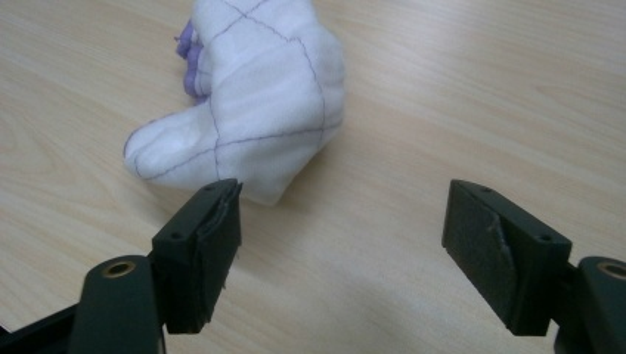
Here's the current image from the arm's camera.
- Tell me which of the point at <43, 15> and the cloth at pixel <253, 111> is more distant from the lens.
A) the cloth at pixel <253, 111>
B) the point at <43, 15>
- B) the point at <43, 15>
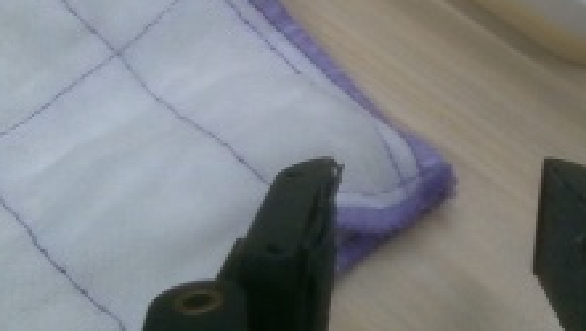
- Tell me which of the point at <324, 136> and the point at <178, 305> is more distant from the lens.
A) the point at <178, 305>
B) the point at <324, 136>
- B) the point at <324, 136>
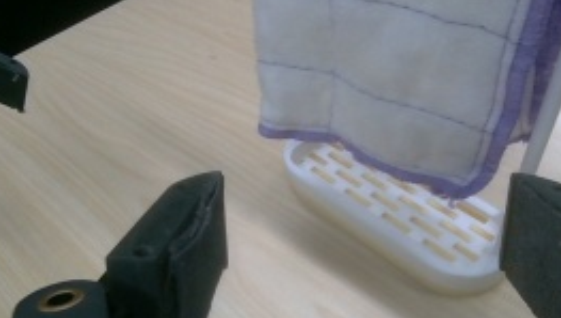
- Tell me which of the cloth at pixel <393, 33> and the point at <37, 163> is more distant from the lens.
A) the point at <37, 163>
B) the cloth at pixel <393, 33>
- A) the point at <37, 163>
